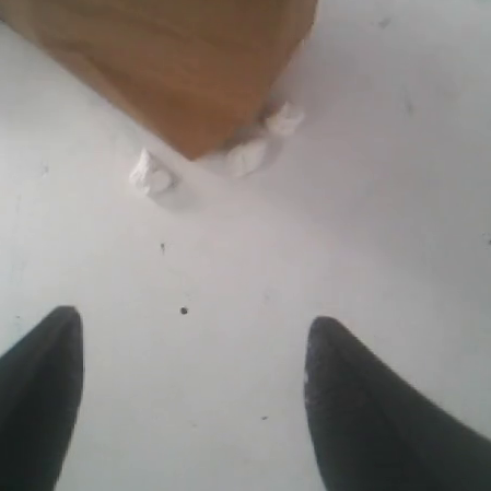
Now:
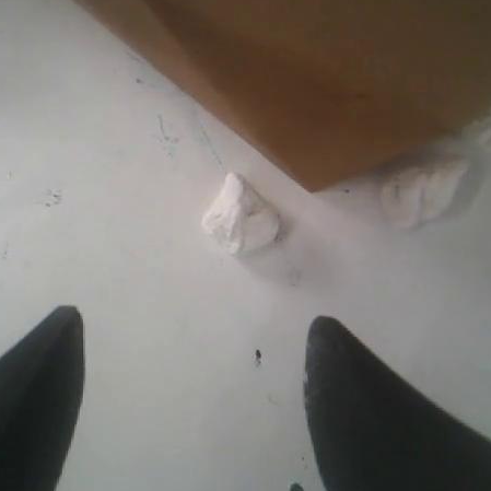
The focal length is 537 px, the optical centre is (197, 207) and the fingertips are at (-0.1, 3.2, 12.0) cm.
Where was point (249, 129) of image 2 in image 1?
[153, 126]
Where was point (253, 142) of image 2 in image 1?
[156, 133]
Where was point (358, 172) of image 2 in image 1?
[211, 147]
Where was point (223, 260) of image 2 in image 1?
[141, 197]
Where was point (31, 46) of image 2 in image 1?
[25, 85]
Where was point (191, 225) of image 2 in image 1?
[122, 179]
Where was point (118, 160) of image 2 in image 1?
[78, 145]
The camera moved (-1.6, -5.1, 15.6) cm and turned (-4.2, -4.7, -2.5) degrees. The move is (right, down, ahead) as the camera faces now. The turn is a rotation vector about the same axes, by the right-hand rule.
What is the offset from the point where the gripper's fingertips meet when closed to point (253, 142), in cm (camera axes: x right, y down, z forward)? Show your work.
In image 1: (156, 133)
Lens distortion: small
Without the rotation = (156, 133) rotated by (4.2, 4.7, 2.5) degrees = (204, 92)
Shift in y = 92 - 142 = -50 px
Pixels from centre = 92 - 207 = -115 px
Depth = (focal length * move down - pixels from centre * move ahead) / shift = (537 * (-5.1) - (-115) * 15.6) / (-50) = (-2738.7 - (-1794)) / (-50) = -944.7 / (-50) = 18.9 cm
Right of the camera = (x - centre x) * depth / focal length = (253 - 197) * 18.9 / 537 = 2.0 cm
Down from the camera = (y - centre y) * depth / focal length = (142 - 207) * 18.9 / 537 = -2.3 cm
From the fingertips = (right, down, depth) - fingertips = (2.0, -2.3, 18.9) - (-0.1, 3.2, 12.0) = (2.1, -5.5, 6.9) cm
Is that point where the fingertips would close? no
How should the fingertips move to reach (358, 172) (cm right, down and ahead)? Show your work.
In image 1: (211, 147)
Lens distortion: small
Without the rotation = (211, 147) rotated by (4.2, 4.7, 2.5) degrees = (259, 108)
Shift in x = 259 - 358 = -99 px
Pixels from centre = 259 - 197 = 62 px
Depth = (focal length * move right - pixels from centre * move ahead) / shift = (537 * (-1.6) - 62 * 15.6) / (-99) = (-859.2 - 967.2) / (-99) = -1826.4 / (-99) = 18.4 cm
Right of the camera = (x - centre x) * depth / focal length = (358 - 197) * 18.4 / 537 = 5.5 cm
Down from the camera = (y - centre y) * depth / focal length = (172 - 207) * 18.4 / 537 = -1.2 cm
From the fingertips = (right, down, depth) - fingertips = (5.5, -1.2, 18.4) - (-0.1, 3.2, 12.0) = (5.6, -4.4, 6.4) cm
Is that point where the fingertips would close? no
